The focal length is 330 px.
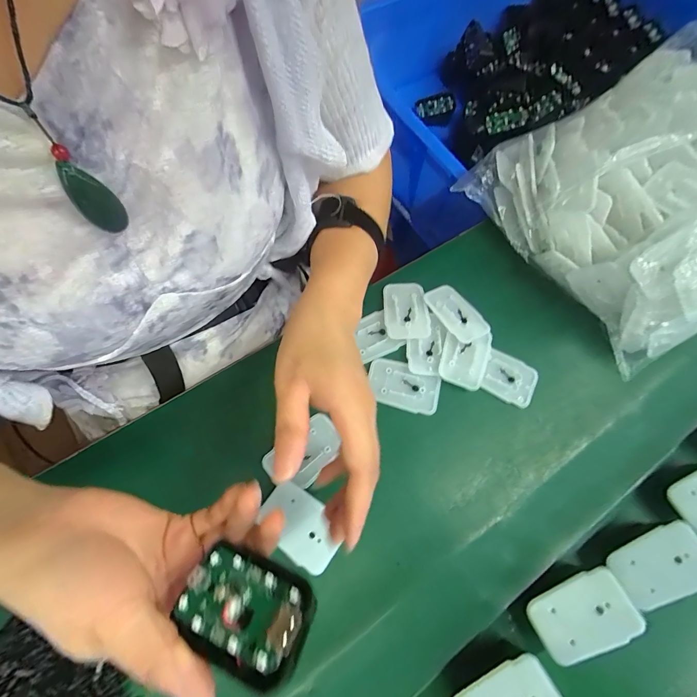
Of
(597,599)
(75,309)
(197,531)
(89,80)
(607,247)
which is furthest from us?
(607,247)

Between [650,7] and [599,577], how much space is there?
0.859 metres

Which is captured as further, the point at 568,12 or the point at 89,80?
the point at 568,12

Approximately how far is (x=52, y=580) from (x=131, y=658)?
0.048 meters

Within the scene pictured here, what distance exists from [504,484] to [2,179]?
14.45 inches

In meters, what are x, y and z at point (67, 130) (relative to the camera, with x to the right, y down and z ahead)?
(-0.114, -0.088, 0.134)

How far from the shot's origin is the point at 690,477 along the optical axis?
269mm

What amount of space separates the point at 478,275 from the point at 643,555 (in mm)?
323

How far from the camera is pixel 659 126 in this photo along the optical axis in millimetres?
320

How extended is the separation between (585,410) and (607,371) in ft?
0.152

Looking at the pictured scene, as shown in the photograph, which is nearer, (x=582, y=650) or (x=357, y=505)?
(x=357, y=505)

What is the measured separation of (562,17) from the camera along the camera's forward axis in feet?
1.847

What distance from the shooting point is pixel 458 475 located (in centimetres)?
29.4

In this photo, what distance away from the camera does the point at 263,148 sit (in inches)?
7.87

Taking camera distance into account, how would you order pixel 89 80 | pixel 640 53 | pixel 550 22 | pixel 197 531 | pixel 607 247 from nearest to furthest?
pixel 89 80
pixel 197 531
pixel 607 247
pixel 640 53
pixel 550 22

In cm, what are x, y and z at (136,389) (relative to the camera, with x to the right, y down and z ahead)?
(-19.2, 3.7, 30.0)

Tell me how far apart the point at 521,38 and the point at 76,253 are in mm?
792

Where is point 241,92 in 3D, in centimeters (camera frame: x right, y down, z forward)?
(-5.6, -13.5, 17.4)

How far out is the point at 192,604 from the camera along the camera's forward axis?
0.534 ft

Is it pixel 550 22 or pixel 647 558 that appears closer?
pixel 647 558

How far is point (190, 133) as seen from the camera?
0.161m

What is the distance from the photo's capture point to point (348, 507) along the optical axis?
19.1cm

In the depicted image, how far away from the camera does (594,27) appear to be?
0.541 metres
